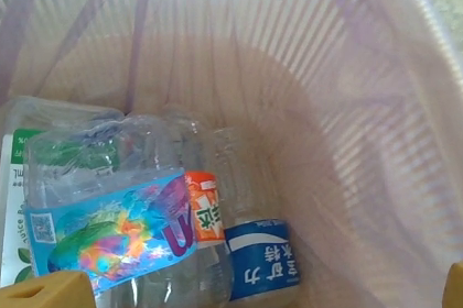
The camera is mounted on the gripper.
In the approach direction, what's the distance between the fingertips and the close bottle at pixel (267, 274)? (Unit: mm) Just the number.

137

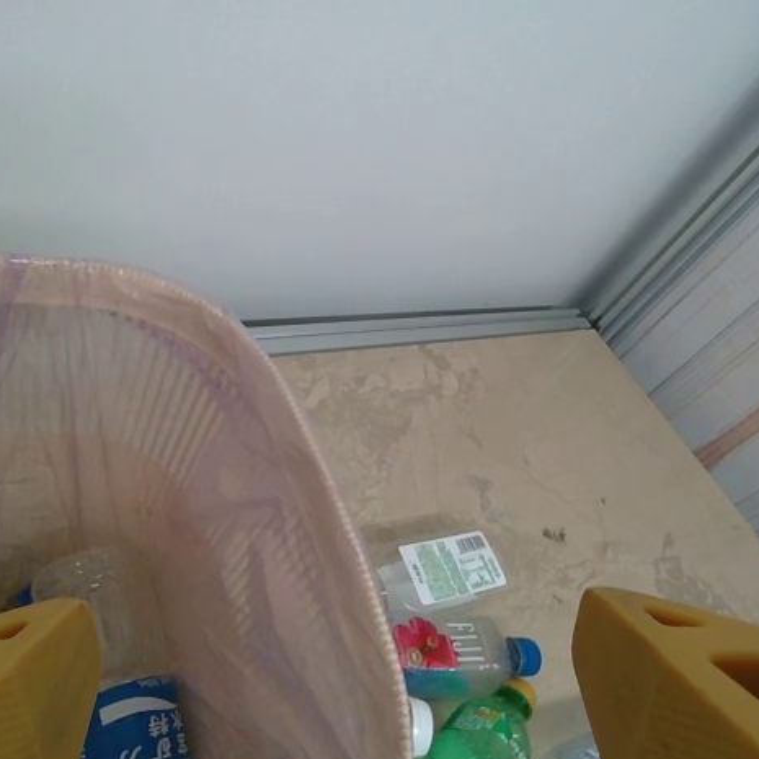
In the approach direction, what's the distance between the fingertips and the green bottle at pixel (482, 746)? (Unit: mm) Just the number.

217

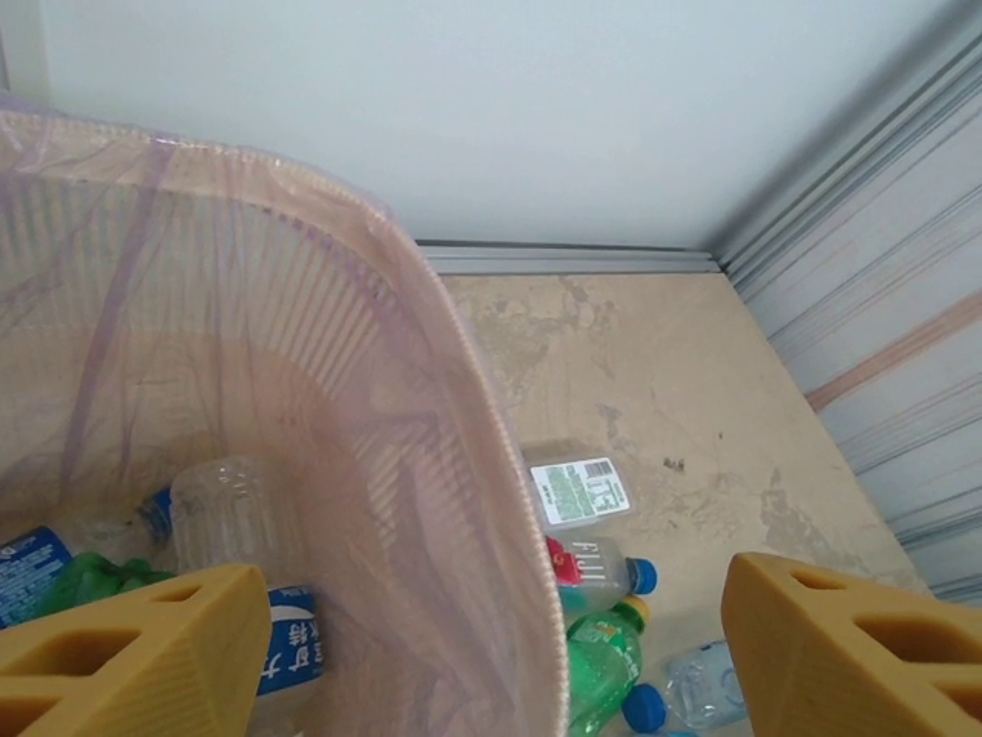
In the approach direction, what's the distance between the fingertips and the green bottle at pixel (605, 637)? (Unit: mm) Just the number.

248

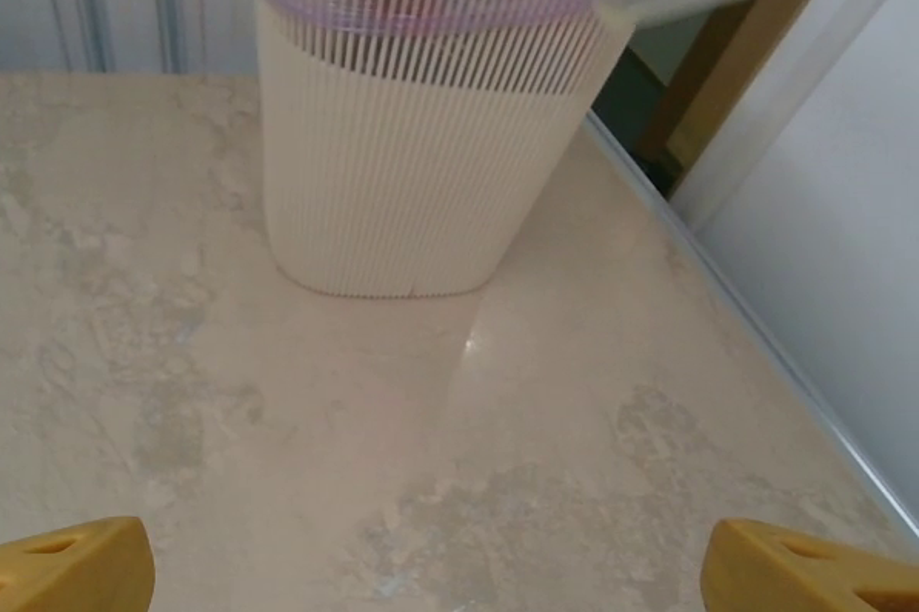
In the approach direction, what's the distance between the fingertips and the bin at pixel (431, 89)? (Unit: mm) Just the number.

281

